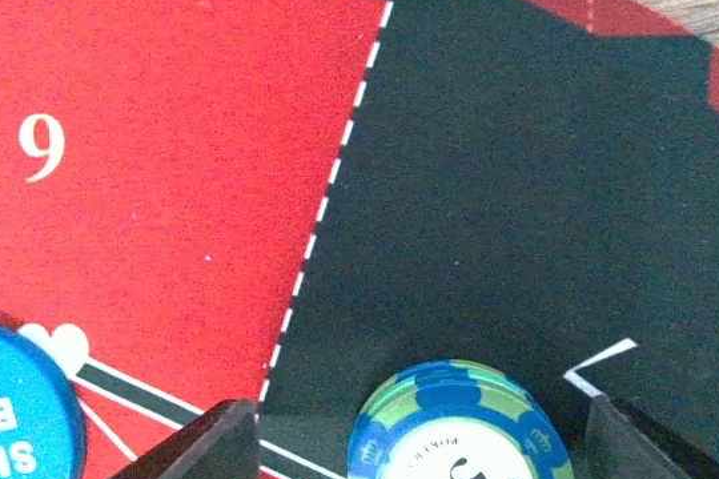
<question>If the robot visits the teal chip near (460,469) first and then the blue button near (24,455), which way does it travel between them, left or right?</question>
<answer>left</answer>
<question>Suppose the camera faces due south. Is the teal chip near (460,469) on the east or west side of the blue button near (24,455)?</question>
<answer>west</answer>
